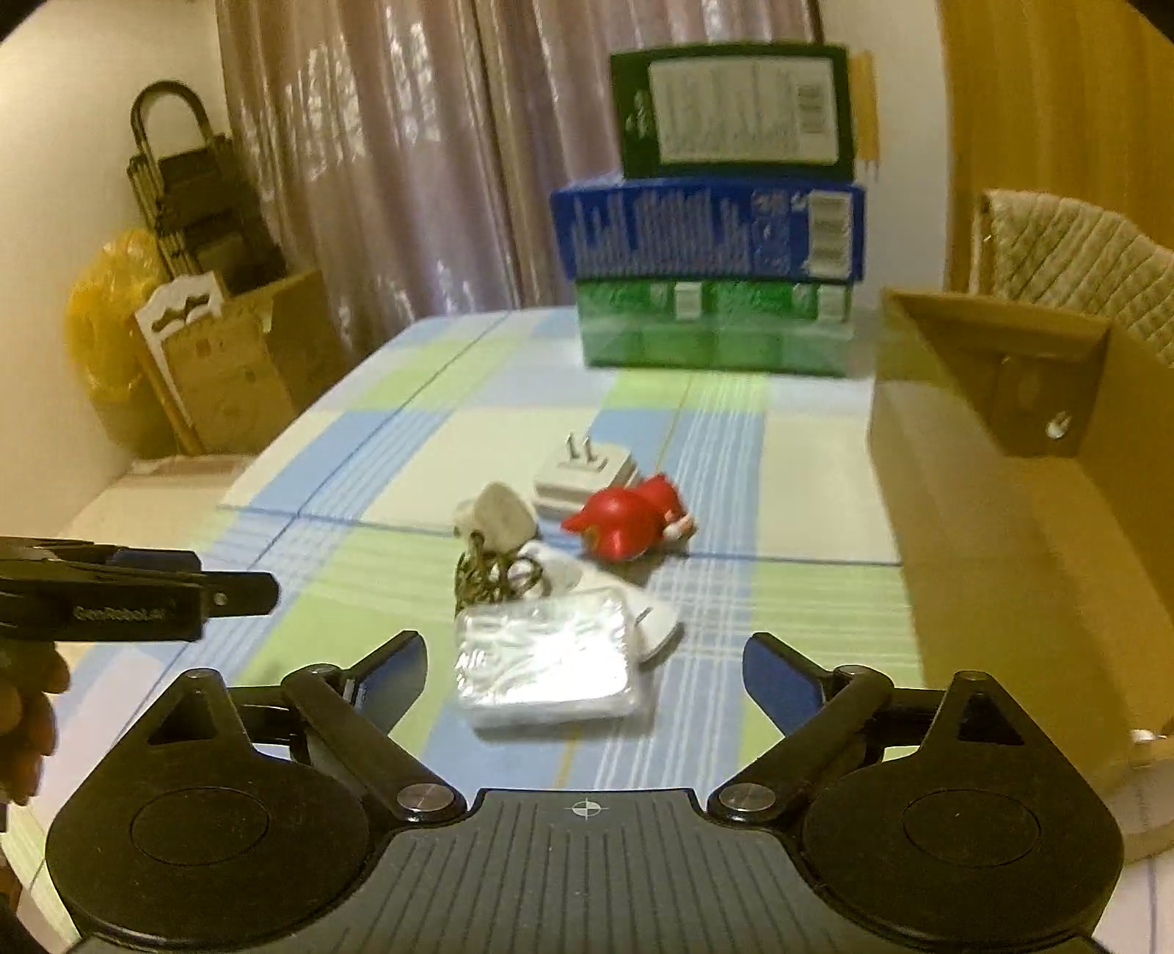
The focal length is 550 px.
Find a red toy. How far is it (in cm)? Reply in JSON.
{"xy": [621, 521], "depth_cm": 30.8}
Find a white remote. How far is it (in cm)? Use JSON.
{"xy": [654, 617], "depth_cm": 27.7}
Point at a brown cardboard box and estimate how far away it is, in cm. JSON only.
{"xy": [246, 369], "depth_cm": 105.0}
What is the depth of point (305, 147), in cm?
134.8
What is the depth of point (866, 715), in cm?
7.3
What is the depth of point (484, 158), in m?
1.300
